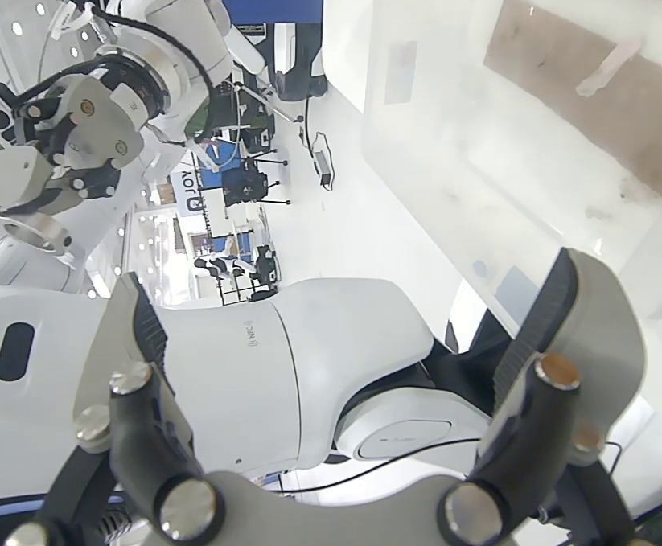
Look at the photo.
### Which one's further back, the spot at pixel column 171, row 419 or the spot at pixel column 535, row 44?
the spot at pixel column 535, row 44

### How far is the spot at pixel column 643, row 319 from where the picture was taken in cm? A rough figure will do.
26cm

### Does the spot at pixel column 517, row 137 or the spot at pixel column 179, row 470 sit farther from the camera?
the spot at pixel column 517, row 137

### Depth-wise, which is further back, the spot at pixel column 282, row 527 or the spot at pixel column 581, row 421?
the spot at pixel column 581, row 421

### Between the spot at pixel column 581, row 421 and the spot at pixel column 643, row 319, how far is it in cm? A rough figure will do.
25cm

